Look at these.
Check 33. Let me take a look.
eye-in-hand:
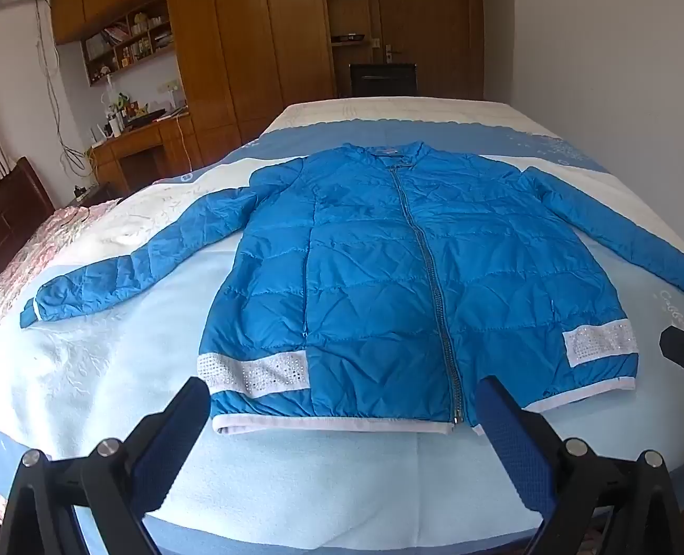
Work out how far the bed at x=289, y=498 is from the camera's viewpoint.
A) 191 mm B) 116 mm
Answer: A
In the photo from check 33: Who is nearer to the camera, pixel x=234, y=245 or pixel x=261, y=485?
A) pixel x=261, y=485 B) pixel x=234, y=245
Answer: A
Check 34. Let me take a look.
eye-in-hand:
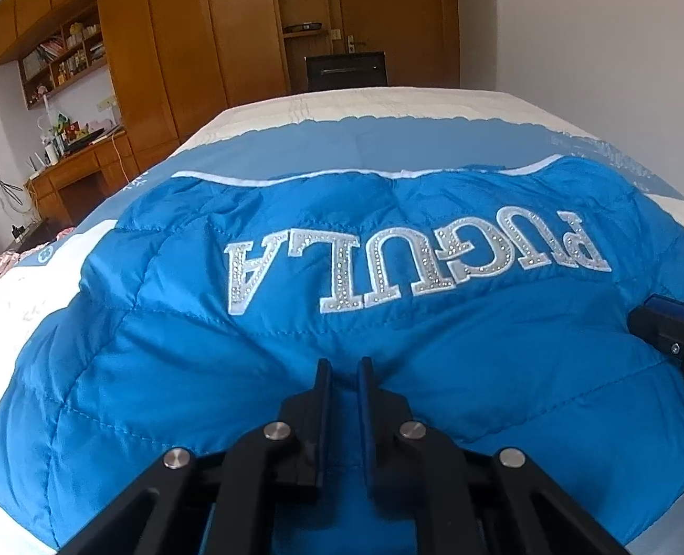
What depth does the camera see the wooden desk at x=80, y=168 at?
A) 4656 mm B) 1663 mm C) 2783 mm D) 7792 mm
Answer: B
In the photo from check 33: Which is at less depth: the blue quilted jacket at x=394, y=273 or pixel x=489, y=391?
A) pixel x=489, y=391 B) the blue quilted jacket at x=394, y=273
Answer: A
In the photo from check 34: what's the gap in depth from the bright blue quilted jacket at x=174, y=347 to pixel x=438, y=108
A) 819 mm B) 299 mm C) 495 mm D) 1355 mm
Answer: C
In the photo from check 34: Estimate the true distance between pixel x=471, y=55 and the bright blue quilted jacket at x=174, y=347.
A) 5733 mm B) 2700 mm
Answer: B
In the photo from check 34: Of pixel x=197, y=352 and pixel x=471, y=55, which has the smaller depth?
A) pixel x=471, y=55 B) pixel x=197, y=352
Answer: B
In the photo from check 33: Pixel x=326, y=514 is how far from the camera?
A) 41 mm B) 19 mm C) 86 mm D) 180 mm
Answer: D
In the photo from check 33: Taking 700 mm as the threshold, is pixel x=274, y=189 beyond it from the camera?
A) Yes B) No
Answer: B
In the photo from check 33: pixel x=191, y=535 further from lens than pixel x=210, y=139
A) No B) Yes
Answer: A
